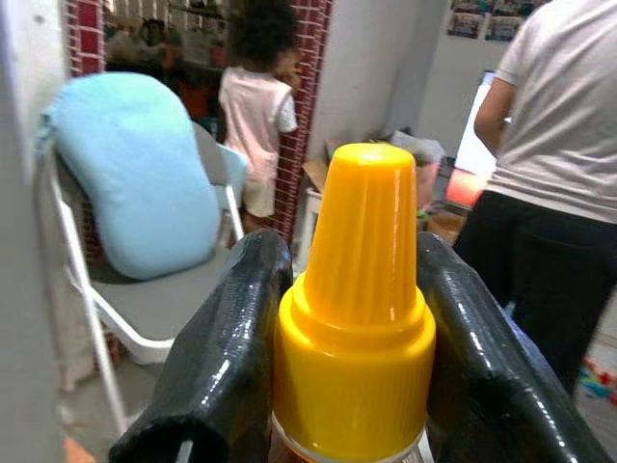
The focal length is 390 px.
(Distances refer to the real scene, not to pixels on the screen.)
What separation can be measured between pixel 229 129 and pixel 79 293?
32.23 inches

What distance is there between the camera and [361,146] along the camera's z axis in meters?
0.068

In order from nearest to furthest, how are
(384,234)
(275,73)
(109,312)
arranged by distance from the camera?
(384,234)
(109,312)
(275,73)

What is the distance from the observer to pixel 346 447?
0.216 ft

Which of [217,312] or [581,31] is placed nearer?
[217,312]

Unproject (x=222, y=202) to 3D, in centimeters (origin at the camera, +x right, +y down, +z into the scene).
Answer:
(-23.2, -6.7, 104.3)

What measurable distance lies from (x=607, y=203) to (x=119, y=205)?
98.8cm

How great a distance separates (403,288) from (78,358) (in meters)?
1.280

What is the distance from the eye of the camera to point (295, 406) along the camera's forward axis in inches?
2.64

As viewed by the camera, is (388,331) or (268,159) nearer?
(388,331)

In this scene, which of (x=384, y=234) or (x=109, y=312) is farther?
(x=109, y=312)

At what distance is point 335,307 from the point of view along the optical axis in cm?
6.3

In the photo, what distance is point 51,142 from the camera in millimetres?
797

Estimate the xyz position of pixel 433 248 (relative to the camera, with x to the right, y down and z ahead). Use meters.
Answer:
(0.027, 0.005, 0.083)

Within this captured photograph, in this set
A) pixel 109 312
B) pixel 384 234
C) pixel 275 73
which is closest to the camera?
pixel 384 234

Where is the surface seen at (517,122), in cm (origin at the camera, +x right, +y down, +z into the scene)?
(46.3, -23.3, 85.5)

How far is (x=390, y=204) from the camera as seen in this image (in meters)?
0.061

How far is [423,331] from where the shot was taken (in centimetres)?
6.7

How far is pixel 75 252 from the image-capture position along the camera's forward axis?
768 mm

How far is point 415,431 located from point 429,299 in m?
0.024

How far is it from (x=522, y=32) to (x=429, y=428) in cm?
101.8

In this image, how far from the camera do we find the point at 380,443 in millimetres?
66
